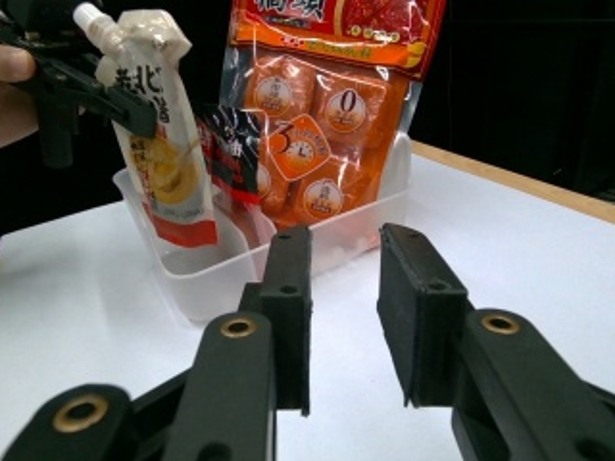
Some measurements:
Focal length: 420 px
Tell me the distance from the viewpoint to the spot at (431,342). (in inches) 3.1
Tell me the distance from the viewpoint to the spot at (195,166). (in inches) 11.2
Tell me the distance from the viewpoint to the spot at (306,394). (in inches) 3.1
Tell me the distance from the viewpoint to the spot at (431,154). (in inches) 24.1
